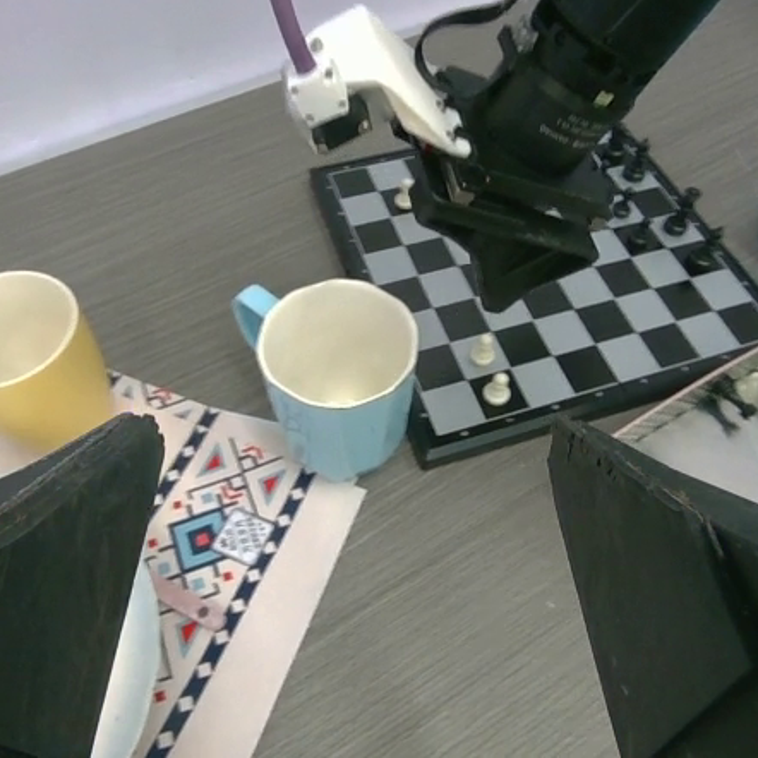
Which is nearer the right edge of the frame, the yellow cup seen at (11, 345) or the blue cup seen at (335, 342)?
1: the blue cup 2: the yellow cup
Answer: 1
To move the view from the yellow cup seen at (11, 345) over to the off-white pawn seen at (494, 393), should the camera pan left or right?
1: left 2: right
Answer: 2
If motion from the off-white pawn seen at (494, 393)'s position to the blue cup seen at (335, 342)'s position continued one more equal step, would it end up to the right or left of the blue cup seen at (335, 342)?
1: right 2: left
Answer: 2
